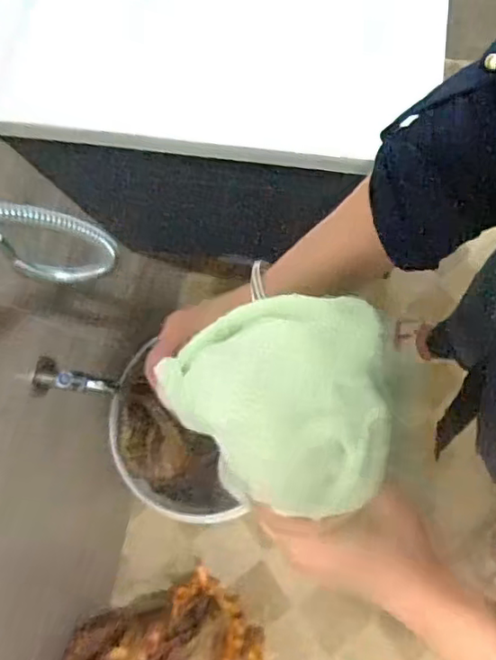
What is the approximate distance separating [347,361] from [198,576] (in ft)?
3.027

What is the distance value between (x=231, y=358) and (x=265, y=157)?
0.300 meters

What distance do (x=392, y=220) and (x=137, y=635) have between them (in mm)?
899

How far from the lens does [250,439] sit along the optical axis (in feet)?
1.058

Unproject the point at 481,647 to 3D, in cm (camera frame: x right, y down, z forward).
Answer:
(13.2, 17.3, 34.8)

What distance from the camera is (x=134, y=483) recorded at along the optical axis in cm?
98.5

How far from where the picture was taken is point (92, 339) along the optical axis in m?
0.973

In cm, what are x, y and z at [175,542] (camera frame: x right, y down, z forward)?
(-12.7, 40.1, 130.1)

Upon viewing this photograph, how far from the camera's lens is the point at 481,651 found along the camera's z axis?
34.8cm

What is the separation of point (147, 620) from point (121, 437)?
32.3 cm

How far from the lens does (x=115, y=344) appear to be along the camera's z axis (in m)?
0.991

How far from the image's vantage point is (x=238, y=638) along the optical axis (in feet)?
3.640

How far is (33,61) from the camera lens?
66.7cm

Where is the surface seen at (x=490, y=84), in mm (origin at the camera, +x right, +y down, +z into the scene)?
(144, -146, 318)

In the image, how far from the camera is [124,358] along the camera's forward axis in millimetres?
992

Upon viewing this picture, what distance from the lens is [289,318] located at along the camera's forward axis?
0.368m
